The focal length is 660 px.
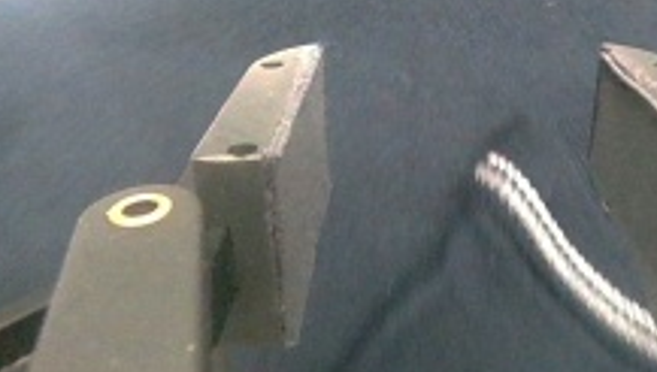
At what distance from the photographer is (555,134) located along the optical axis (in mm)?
180

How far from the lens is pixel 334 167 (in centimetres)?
17.4

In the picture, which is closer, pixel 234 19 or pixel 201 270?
pixel 201 270

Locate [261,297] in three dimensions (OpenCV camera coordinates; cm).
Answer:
(-0.8, 1.4, 8.6)

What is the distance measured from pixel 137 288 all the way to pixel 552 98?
0.15 m

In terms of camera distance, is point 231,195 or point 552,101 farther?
point 552,101

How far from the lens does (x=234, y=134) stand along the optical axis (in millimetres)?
86

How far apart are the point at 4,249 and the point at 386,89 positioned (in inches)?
4.00

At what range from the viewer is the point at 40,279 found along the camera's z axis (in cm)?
16.2

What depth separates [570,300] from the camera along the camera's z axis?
0.16 metres

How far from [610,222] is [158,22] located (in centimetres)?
13.5

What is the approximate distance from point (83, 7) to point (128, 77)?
2.5 centimetres

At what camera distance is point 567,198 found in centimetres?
17.1

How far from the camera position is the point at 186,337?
5.9 cm

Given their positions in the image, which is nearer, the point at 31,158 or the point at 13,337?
the point at 13,337

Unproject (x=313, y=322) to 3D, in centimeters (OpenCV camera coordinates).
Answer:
(-0.3, 3.1, 15.7)

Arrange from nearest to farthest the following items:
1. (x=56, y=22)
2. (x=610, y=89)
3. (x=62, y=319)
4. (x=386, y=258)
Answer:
(x=62, y=319), (x=610, y=89), (x=386, y=258), (x=56, y=22)

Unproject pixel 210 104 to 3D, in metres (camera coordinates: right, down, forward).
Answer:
(-0.031, -0.022, 0.180)

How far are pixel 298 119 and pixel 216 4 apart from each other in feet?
0.36

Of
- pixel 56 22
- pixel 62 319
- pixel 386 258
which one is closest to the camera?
pixel 62 319

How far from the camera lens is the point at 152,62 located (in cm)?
18.5

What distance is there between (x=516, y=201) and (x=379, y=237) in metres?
0.04

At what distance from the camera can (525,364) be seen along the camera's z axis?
0.15 meters
